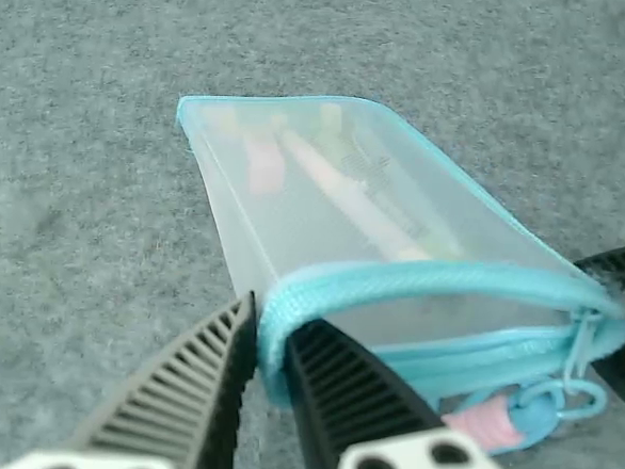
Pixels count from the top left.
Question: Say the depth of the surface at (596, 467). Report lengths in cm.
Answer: approximately 21 centimetres

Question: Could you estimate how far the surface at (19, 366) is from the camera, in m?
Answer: approximately 0.19 metres

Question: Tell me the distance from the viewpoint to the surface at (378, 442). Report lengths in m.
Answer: approximately 0.08 metres

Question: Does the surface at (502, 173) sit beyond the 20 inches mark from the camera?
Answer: no

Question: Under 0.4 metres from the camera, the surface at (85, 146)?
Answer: yes

